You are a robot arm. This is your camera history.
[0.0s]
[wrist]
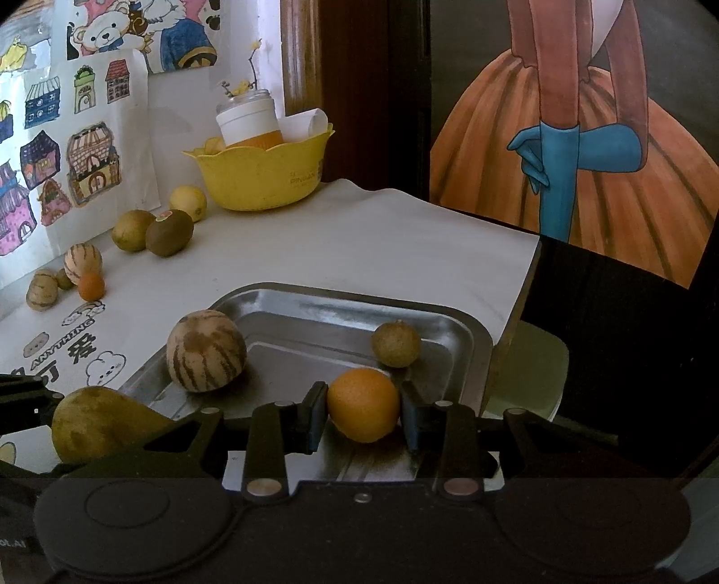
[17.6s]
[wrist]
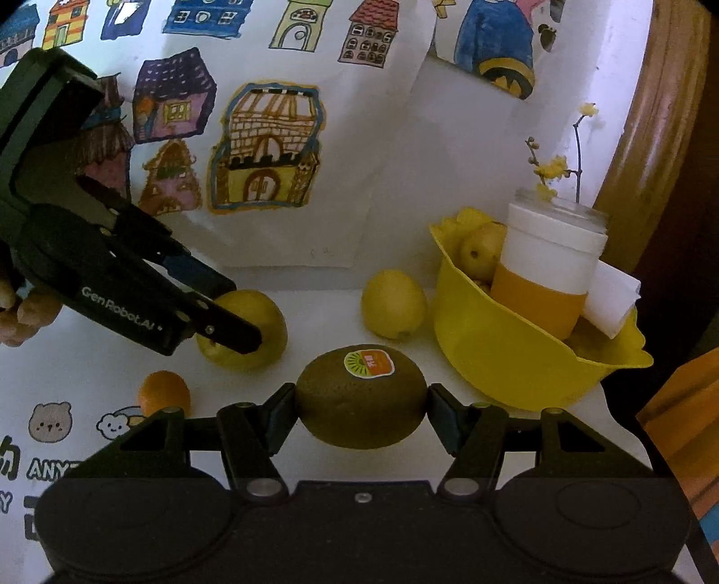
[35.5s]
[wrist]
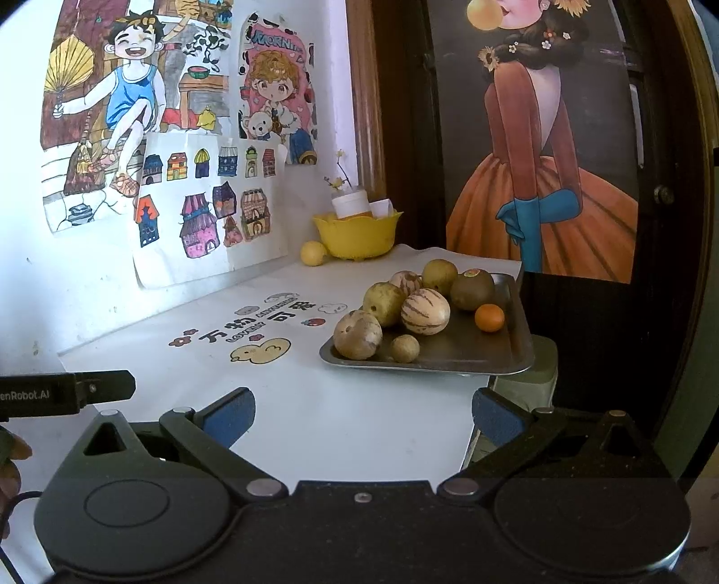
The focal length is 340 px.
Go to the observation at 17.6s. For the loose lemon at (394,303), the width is 56 mm.
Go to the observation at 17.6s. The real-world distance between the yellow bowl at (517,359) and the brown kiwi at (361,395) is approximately 132 mm.
